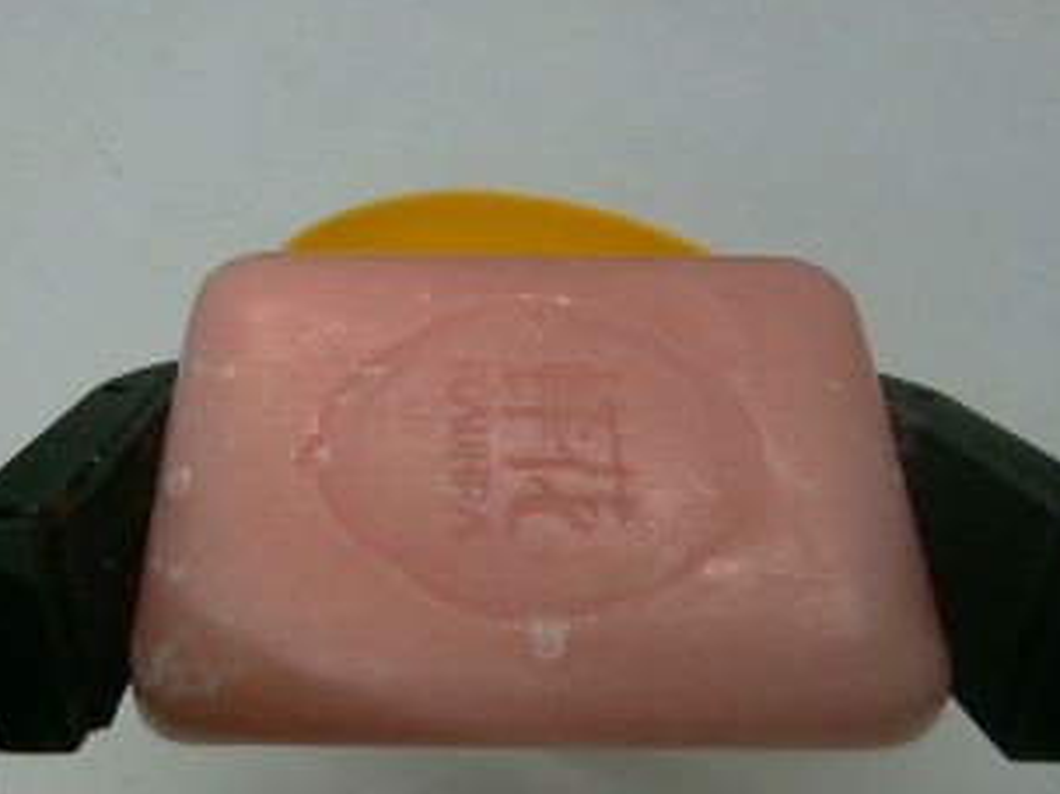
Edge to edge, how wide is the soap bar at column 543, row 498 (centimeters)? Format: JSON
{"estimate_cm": 4.9}

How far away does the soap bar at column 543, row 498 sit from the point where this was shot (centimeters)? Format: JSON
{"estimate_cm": 7.1}

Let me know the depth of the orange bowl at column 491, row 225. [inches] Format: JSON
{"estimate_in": 6.7}

